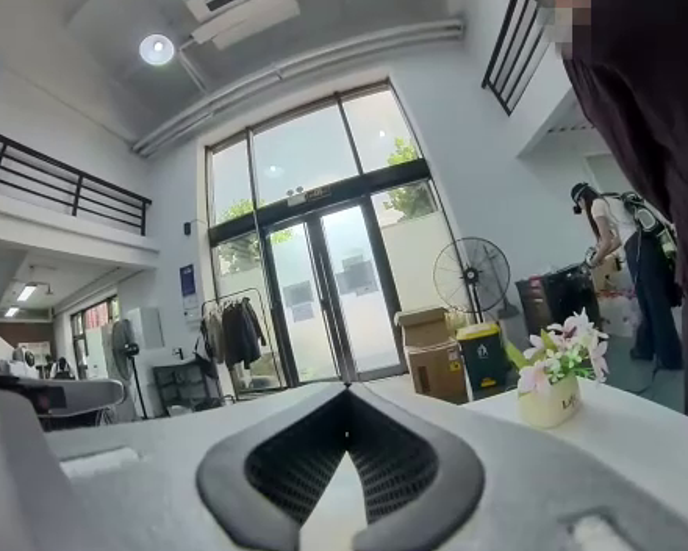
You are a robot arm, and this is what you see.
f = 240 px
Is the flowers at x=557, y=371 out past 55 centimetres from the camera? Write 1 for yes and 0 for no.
0
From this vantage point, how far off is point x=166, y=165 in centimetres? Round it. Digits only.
349
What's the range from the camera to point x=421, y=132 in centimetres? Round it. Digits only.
272
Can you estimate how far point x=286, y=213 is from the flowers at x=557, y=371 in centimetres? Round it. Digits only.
330
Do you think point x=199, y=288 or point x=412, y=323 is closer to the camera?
point x=412, y=323
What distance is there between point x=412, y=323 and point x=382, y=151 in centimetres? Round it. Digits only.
238
